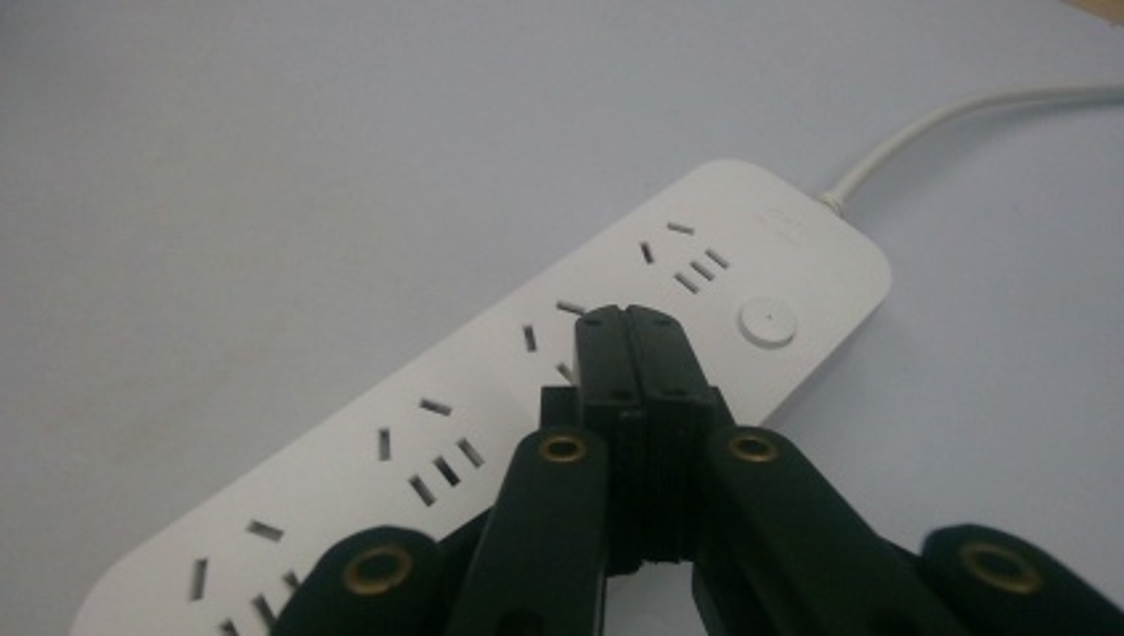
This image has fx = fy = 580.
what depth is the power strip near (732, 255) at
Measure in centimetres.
I'd say 16.0 cm.

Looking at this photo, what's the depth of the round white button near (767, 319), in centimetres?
Looks like 14.7 cm.

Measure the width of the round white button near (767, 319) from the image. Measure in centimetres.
Something like 1.4 cm.

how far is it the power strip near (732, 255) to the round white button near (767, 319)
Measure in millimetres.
Around 22 mm, point to point.

